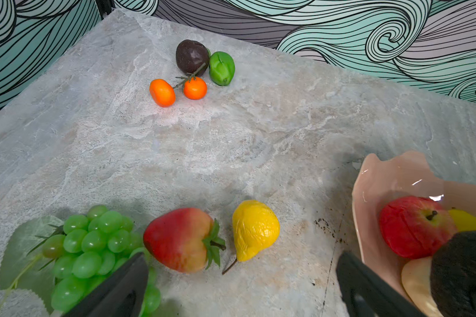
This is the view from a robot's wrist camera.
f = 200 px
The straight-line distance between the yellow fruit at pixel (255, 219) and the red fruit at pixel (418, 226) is 19.0 cm.
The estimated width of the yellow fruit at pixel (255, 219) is 5.0 cm.
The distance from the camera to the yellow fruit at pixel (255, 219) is 20.8 cm.
